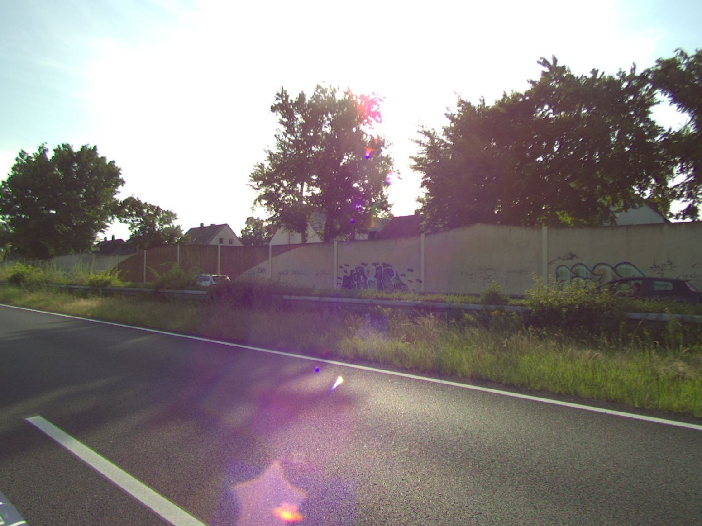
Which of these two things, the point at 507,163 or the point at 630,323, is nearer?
the point at 630,323

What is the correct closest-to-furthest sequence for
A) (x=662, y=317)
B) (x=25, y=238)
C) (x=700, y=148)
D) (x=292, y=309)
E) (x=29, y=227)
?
(x=662, y=317), (x=292, y=309), (x=700, y=148), (x=29, y=227), (x=25, y=238)

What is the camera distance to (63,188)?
6147 centimetres

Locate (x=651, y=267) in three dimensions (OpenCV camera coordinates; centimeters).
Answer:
(1131, 18, 1735)

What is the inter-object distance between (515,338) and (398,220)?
46.7 meters

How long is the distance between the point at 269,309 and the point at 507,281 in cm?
1291

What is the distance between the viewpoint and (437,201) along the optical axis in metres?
23.9

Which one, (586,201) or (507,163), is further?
(586,201)

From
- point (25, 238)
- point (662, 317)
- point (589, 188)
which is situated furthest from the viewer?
point (25, 238)

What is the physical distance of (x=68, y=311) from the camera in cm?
1592

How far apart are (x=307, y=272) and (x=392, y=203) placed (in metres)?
8.91

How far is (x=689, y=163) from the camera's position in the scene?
21330 mm

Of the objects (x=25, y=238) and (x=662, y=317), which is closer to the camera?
(x=662, y=317)

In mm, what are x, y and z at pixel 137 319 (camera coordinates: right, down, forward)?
(-5935, 1535, 12404)

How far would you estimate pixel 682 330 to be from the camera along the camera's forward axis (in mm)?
6582

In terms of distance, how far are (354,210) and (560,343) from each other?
88.6ft

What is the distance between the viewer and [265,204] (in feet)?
110

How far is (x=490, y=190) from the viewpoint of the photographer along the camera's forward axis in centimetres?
2292

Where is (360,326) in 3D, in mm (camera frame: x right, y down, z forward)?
(201, 1251, 9145)

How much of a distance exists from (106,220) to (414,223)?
182 feet

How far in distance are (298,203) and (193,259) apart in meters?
10.4

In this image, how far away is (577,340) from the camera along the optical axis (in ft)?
23.7

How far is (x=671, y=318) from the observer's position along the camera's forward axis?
6812mm
